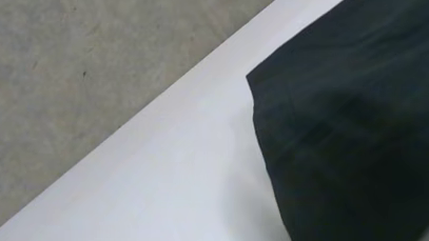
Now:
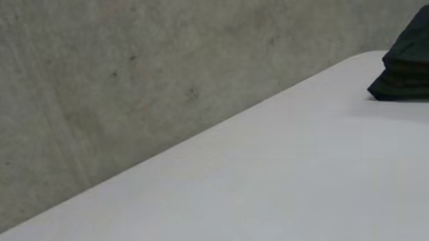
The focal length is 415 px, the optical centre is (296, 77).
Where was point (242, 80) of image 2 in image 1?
out of view
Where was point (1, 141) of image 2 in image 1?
[147, 9]
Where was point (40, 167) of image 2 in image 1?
[183, 27]
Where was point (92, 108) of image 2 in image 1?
out of view
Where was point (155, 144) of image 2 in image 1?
out of view
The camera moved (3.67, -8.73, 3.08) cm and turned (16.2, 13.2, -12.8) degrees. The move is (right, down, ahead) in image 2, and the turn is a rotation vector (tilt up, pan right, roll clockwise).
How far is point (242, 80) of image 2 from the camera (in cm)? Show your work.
Match in image 1: out of view, so can't triangulate
Estimated depth ~ 81.0 cm
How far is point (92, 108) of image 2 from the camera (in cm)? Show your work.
Match in image 1: out of view, so can't triangulate
Estimated depth ~ 64.1 cm
